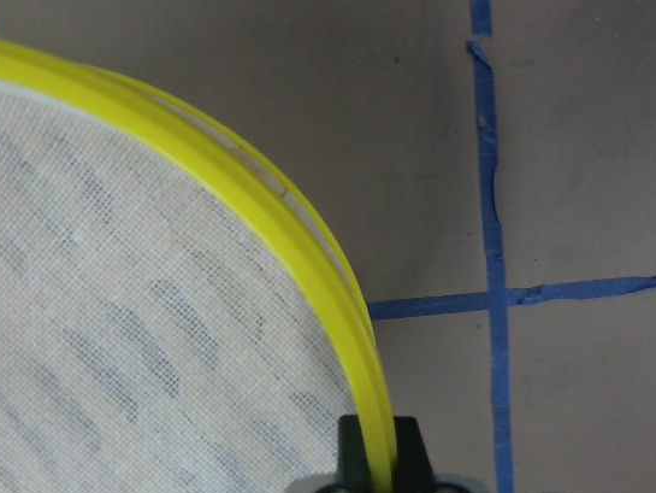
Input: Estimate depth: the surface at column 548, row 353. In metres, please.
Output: roughly 0.303 m
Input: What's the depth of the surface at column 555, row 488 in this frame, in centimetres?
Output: roughly 31.7 cm
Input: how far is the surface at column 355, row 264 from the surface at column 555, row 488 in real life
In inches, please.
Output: roughly 6.9 in
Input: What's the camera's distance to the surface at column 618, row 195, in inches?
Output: roughly 11.4 in
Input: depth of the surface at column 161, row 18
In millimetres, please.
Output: roughly 272 mm
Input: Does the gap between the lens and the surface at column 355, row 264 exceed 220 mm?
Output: yes
